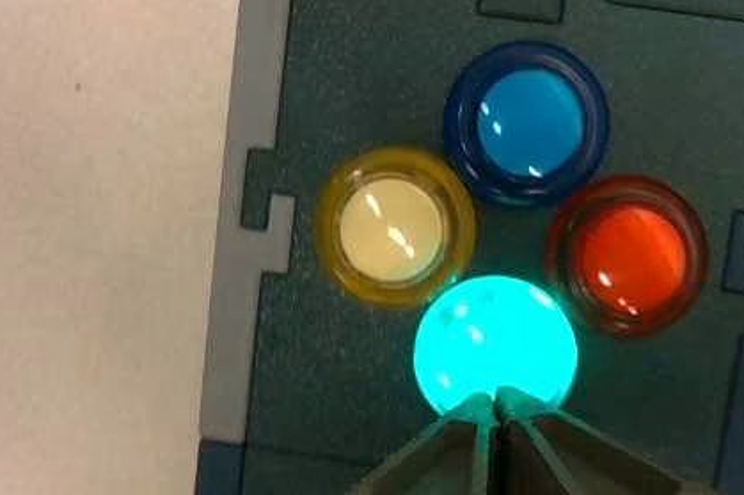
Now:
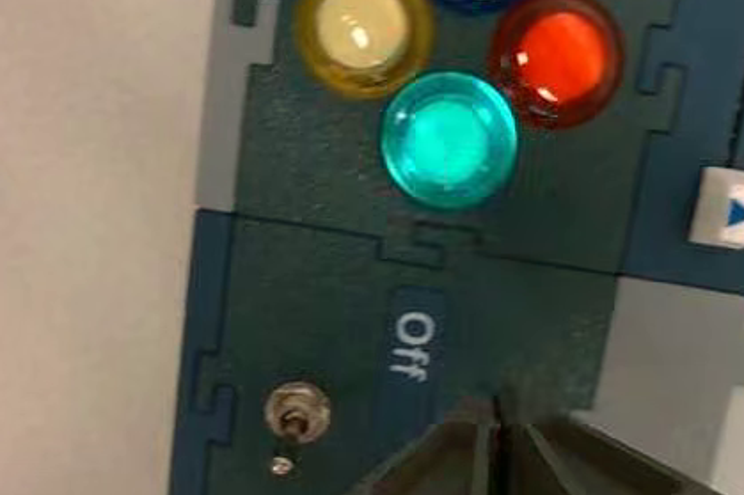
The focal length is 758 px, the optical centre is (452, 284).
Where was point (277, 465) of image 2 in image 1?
out of view
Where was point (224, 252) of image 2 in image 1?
[234, 492]
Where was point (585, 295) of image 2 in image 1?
out of view
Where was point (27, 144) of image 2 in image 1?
[27, 320]
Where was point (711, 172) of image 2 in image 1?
out of view
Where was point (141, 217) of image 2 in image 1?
[150, 396]
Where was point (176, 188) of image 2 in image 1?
[189, 365]
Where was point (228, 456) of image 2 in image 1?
out of view
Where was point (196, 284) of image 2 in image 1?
out of view
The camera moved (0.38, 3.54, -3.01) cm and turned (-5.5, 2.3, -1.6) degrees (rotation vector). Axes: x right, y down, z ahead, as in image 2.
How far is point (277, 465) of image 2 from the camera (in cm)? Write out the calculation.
Same point in image 1: out of view, so can't triangulate
Depth: about 20.4 cm
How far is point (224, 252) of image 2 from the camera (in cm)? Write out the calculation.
Same point in image 1: (234, 492)
Lens distortion: small
With the camera's turn undone = (234, 492) rotated by (5.5, -2.3, 1.6) degrees = (201, 411)
Parallax in y = 411 - 252 = 159 px
Pixels from centre = 411 - 284 = 127 px
Depth = (focal length * move down - pixels from centre * move ahead) / parallax = (758 * 3.54 - 127 * (-3.01)) / 159 = (2683.32 - (-382.27)) / 159 = 3065.59 / 159 = 19.3 cm
